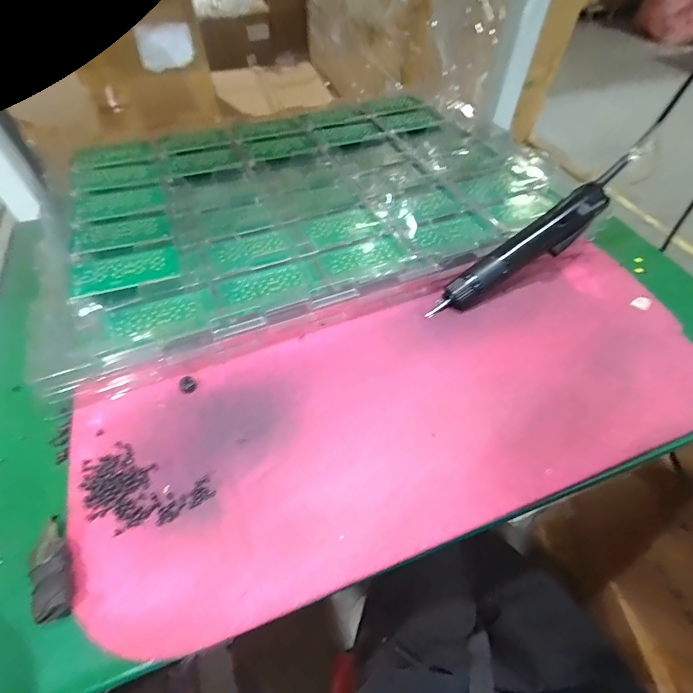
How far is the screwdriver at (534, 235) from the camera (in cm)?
41.8
